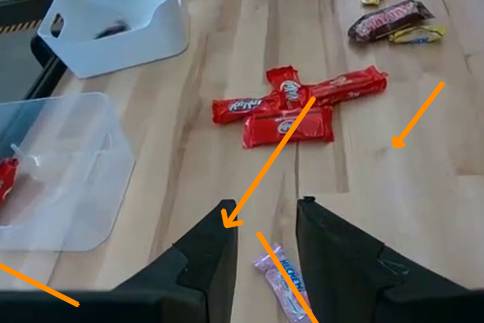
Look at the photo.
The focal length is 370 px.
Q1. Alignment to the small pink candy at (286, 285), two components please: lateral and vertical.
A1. 2.9cm to the right / 13.2cm down.

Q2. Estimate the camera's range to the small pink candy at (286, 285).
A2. 27.3cm.

